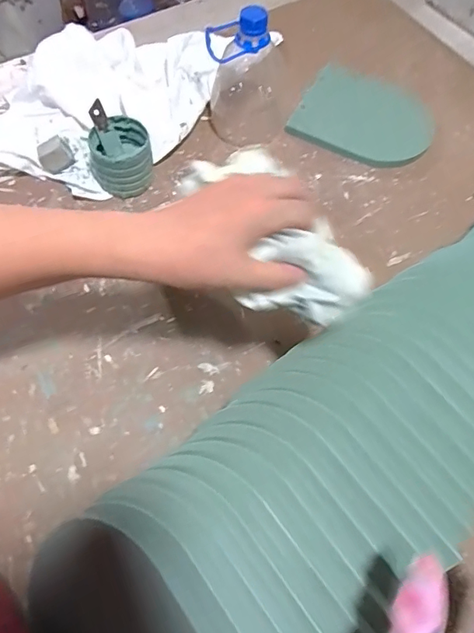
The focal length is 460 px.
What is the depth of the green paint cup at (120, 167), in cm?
51.8
